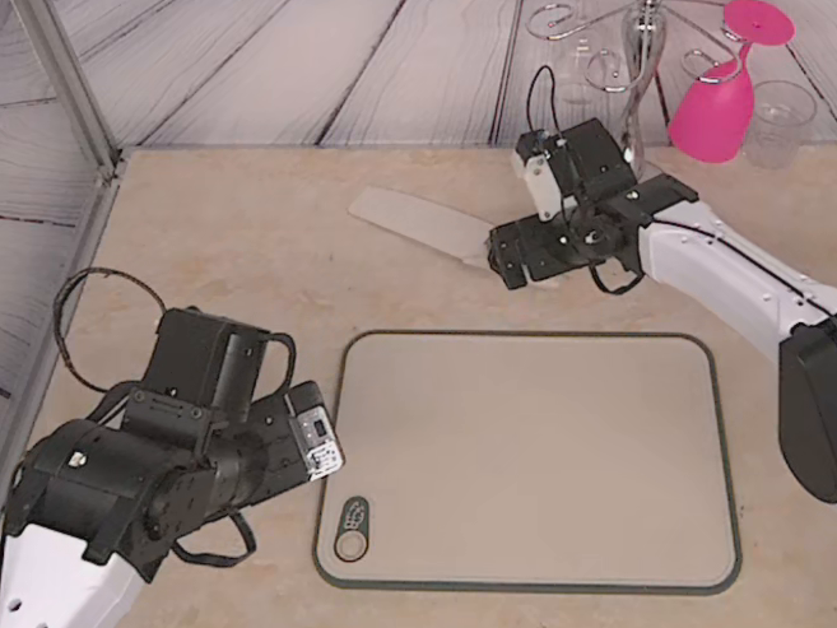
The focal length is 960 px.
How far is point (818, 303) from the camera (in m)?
0.67
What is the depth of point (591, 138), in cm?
86.2
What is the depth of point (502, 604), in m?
0.87
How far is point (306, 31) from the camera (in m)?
1.15
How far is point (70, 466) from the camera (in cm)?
49.6
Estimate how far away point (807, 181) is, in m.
1.21
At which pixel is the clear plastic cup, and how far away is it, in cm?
(782, 108), 122.1 cm
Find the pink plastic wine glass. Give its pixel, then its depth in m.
(711, 120), 1.050 m
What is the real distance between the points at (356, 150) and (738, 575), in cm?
69.7
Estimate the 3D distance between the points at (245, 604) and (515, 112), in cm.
65.8
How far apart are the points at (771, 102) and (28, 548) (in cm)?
98.5
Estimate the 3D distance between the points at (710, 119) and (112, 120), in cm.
75.5
